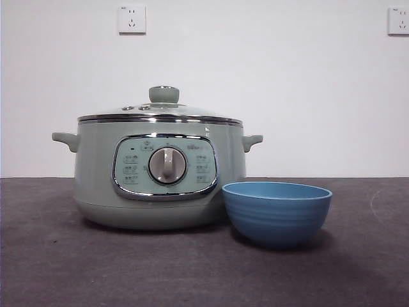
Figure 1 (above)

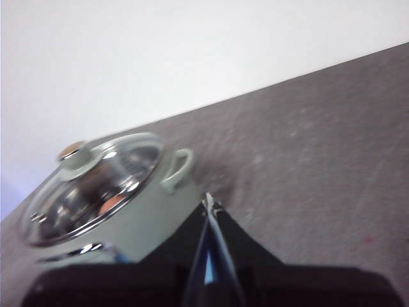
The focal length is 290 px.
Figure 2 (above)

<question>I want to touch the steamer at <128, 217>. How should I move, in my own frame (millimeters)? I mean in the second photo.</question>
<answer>left by 94 mm, down by 121 mm, forward by 172 mm</answer>
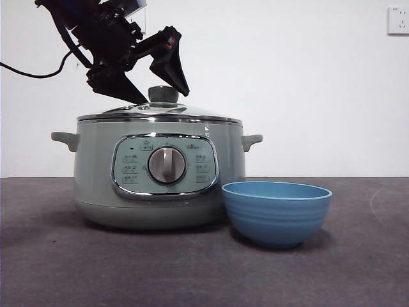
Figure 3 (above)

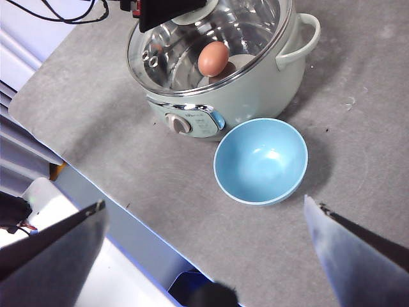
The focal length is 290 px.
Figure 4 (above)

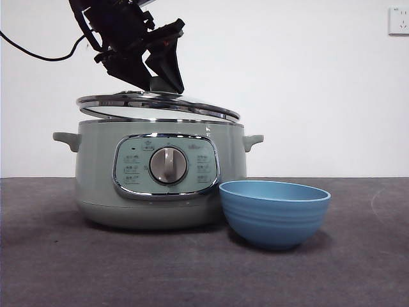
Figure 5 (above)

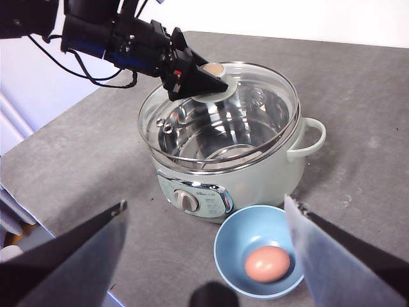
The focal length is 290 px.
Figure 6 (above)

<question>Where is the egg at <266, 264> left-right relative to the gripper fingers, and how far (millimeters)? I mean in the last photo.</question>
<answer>right by 72 mm</answer>
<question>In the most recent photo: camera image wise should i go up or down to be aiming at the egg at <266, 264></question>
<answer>down</answer>
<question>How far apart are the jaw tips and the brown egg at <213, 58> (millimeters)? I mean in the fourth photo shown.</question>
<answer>around 340 mm</answer>
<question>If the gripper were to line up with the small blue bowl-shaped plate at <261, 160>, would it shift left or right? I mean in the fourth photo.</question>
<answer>right</answer>
